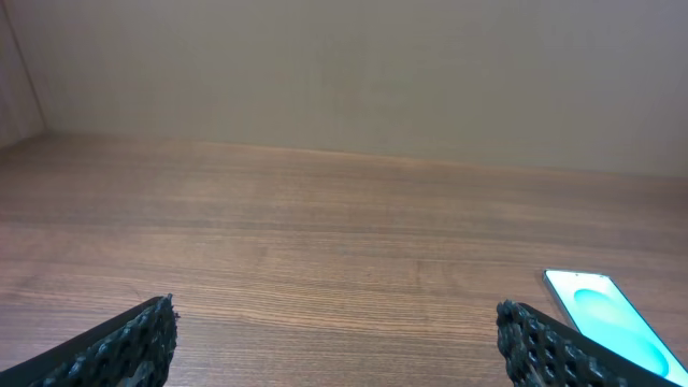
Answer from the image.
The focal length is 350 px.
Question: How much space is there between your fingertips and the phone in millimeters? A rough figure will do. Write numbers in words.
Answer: Three hundred forty-three millimetres

